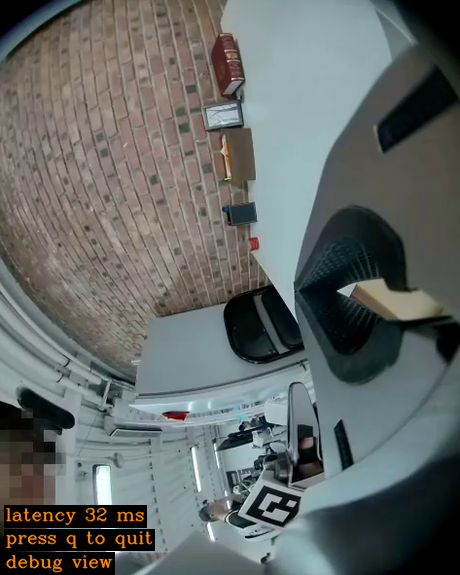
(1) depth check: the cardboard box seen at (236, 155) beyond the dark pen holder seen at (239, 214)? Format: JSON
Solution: {"result": false}
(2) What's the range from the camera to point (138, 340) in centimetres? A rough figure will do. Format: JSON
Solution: {"result_cm": 117}
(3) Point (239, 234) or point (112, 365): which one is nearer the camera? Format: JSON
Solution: {"result": "point (239, 234)"}
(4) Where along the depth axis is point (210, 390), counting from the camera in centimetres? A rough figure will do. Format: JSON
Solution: {"result_cm": 57}
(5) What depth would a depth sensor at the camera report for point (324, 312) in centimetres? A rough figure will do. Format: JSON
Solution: {"result_cm": 8}
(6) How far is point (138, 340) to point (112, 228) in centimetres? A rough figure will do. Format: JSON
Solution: {"result_cm": 101}
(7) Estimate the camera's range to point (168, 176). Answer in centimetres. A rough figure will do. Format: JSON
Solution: {"result_cm": 52}
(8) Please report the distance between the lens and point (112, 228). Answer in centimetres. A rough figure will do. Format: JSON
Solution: {"result_cm": 59}
